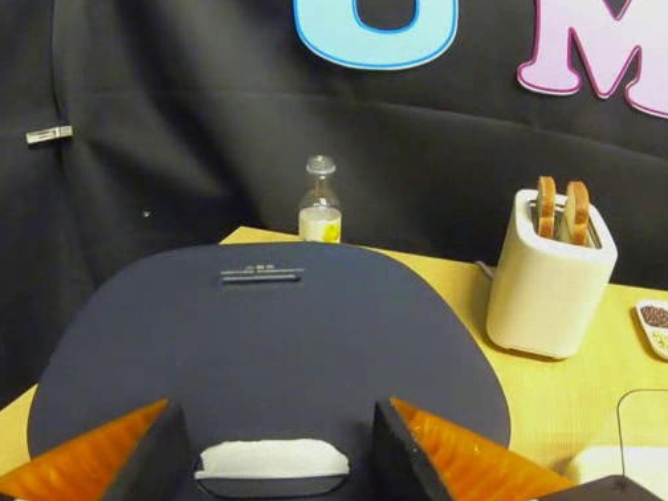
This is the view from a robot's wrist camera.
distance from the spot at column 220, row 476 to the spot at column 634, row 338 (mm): 600
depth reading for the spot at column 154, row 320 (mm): 197
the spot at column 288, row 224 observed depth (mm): 791
